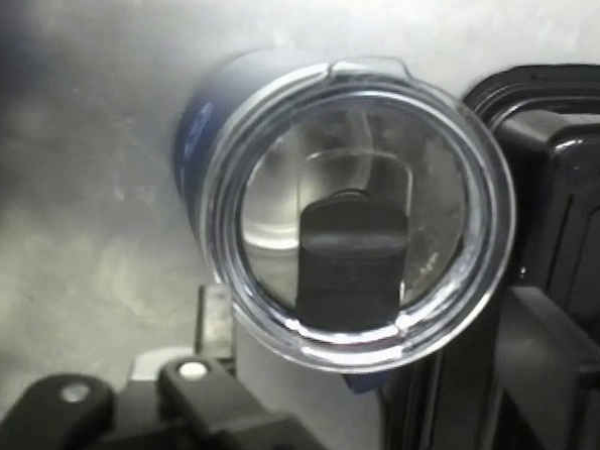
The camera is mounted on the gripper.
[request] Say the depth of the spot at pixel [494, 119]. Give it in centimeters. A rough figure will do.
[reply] 33 cm
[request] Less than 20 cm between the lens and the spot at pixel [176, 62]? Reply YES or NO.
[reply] NO
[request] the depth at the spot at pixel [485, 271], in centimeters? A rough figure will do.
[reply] 24 cm
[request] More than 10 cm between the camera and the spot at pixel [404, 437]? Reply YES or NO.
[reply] YES
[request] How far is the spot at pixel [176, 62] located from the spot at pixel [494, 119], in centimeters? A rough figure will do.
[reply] 14 cm
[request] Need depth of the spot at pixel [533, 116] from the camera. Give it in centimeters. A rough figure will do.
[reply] 32 cm
